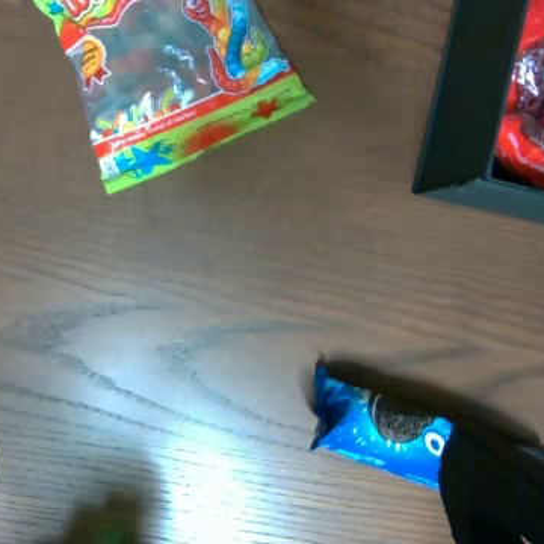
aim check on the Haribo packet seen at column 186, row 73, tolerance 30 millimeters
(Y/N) N
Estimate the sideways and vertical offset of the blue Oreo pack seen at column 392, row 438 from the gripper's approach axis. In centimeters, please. right 11.1 centimeters / down 15.1 centimeters
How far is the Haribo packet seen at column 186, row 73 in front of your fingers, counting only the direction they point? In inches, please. ~9.6 inches
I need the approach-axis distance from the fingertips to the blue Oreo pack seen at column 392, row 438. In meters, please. ~0.153 meters
